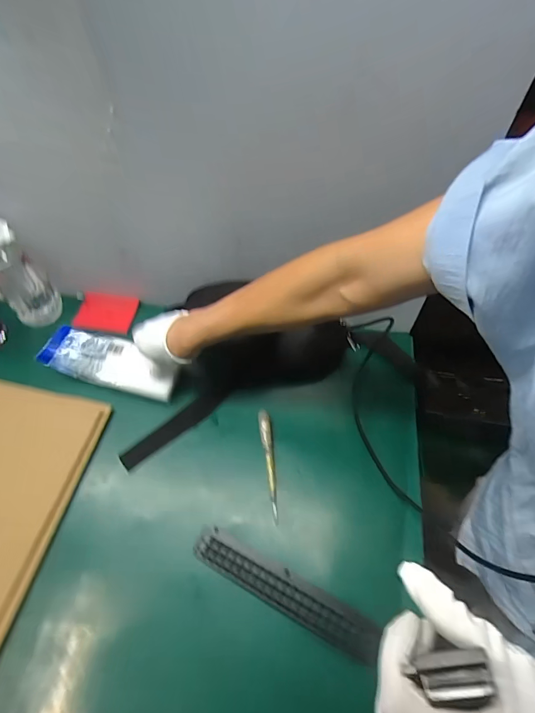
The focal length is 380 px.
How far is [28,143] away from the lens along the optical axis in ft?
1.53

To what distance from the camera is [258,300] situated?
0.40 m

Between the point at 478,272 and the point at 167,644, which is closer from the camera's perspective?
the point at 478,272

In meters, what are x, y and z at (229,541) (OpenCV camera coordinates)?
(-0.047, 0.231, 0.479)

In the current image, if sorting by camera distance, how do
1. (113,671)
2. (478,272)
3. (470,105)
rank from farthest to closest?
(113,671) > (470,105) > (478,272)

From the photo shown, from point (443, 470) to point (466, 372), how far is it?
1.235 ft

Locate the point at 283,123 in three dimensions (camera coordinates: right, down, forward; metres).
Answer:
(0.020, -0.289, 0.475)

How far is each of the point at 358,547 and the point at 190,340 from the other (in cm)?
37.1

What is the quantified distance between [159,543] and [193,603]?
0.290ft

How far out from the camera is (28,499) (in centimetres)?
55.7

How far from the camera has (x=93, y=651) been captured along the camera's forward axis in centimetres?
46.6

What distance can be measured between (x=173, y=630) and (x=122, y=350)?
391 millimetres

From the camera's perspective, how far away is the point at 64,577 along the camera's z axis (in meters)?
0.51

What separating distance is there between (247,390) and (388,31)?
1.500 ft

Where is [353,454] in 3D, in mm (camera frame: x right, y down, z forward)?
(134, 154, 597)

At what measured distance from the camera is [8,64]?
1.280 ft

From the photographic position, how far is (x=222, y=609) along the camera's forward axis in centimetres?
48.7

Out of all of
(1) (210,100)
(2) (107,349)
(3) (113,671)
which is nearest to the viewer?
(3) (113,671)

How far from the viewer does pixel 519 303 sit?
0.25 metres

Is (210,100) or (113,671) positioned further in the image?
(210,100)

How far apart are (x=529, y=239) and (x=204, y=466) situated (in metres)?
0.49

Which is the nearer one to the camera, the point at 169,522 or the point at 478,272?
the point at 478,272

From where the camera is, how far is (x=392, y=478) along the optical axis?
0.51m
